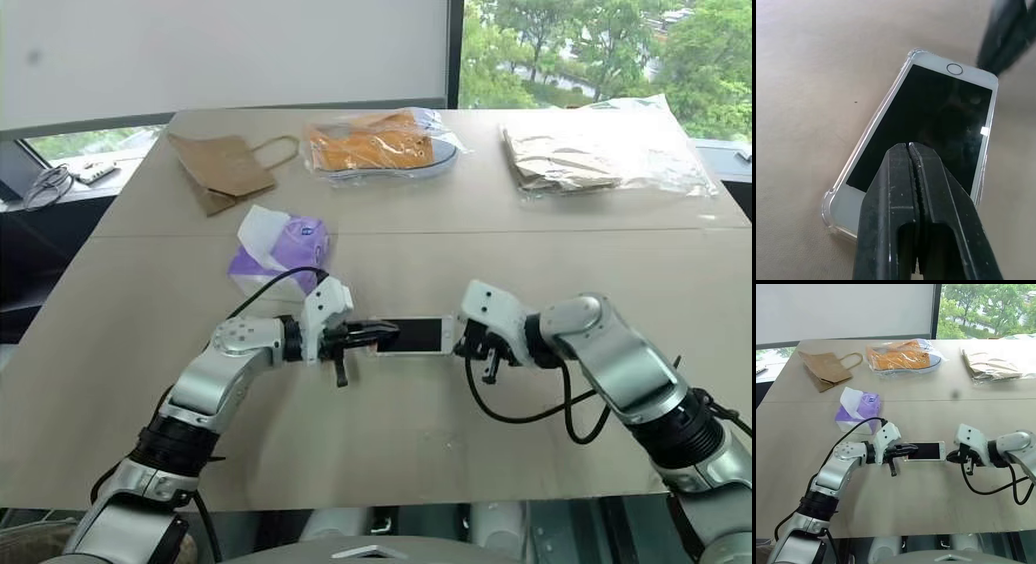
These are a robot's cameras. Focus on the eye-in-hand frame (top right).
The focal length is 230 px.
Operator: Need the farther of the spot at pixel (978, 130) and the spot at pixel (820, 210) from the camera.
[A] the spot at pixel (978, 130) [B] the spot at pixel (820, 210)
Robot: A
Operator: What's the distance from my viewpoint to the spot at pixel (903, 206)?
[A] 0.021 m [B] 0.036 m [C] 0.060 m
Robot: C
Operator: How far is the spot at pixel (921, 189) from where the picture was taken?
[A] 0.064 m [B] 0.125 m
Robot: A
